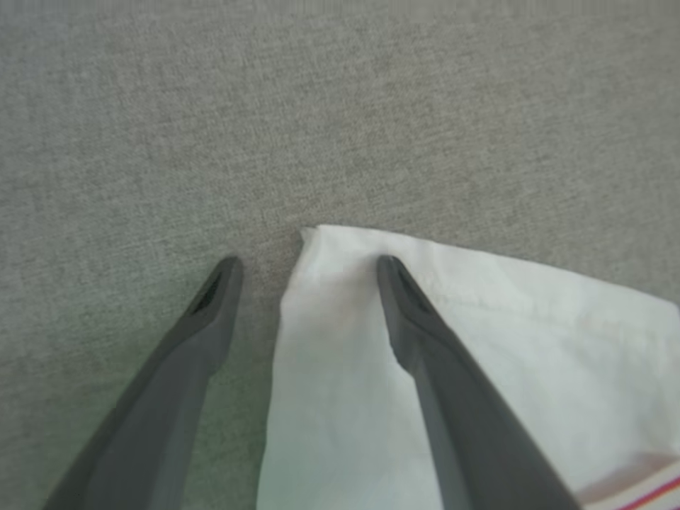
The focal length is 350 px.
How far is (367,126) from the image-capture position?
0.338 ft

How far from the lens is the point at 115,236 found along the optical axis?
8.5 centimetres

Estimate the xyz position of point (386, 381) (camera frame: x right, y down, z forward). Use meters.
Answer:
(0.013, 0.037, 0.104)

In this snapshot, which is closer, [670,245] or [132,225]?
[132,225]

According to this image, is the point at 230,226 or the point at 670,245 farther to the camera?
the point at 670,245

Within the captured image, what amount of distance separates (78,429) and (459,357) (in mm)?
97

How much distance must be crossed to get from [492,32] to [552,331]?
99 millimetres

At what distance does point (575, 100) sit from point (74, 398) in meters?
0.179

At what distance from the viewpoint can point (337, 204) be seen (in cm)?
10.0

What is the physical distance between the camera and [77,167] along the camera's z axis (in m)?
0.083

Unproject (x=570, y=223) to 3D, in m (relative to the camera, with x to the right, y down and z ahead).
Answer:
(0.075, -0.010, 0.121)

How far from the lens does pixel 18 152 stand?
7.9cm

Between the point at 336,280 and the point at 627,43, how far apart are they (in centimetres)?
13.9

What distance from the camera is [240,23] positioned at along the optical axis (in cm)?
9.5

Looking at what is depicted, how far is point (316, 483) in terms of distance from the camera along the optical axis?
10.0 cm

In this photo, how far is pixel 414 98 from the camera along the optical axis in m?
0.107

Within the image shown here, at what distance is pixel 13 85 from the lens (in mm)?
79

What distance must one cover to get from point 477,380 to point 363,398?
40 millimetres

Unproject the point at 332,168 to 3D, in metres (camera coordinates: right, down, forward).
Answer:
(-0.002, -0.025, 0.100)

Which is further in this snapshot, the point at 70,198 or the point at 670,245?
the point at 670,245

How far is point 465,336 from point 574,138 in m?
0.076
